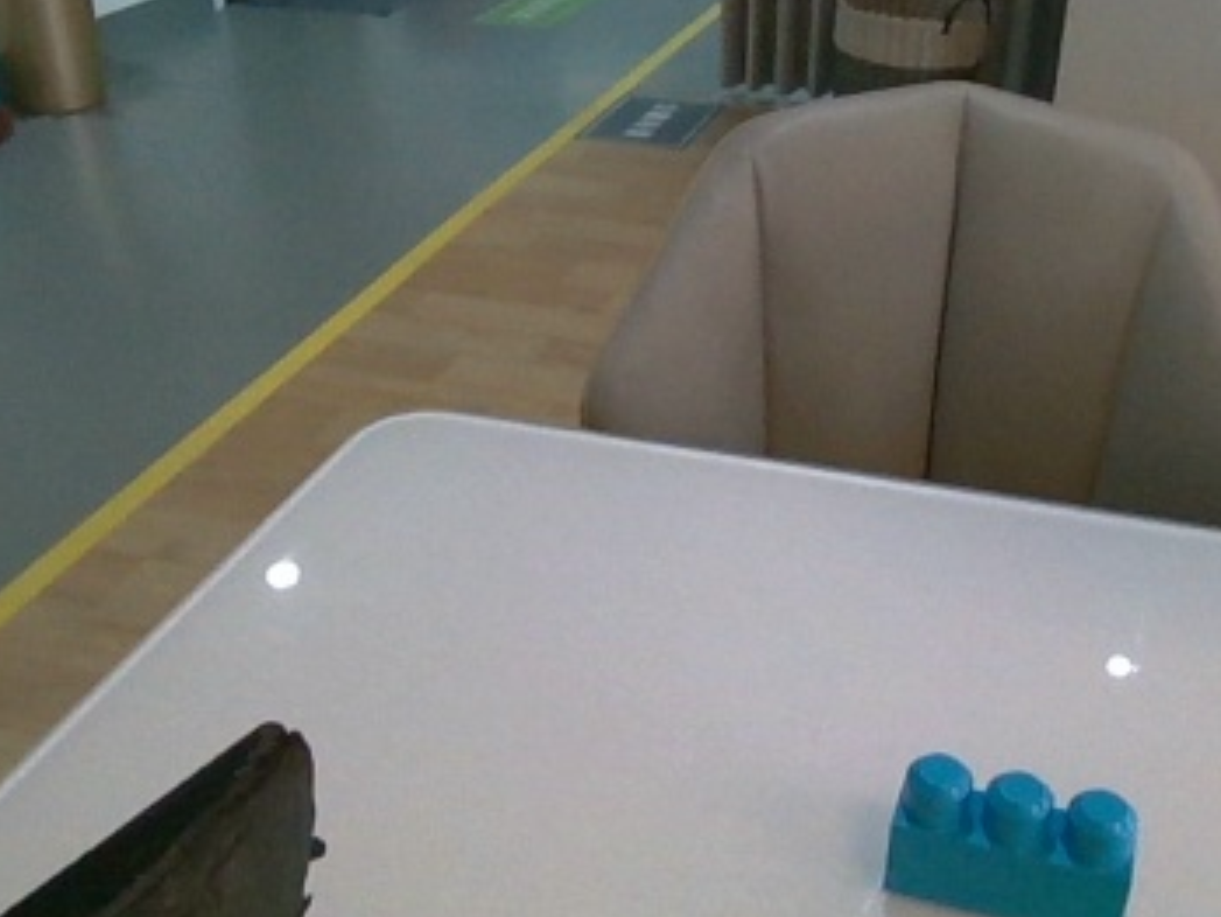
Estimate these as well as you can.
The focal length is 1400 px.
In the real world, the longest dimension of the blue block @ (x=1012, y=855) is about 9 centimetres.
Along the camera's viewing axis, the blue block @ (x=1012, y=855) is 54 centimetres out.
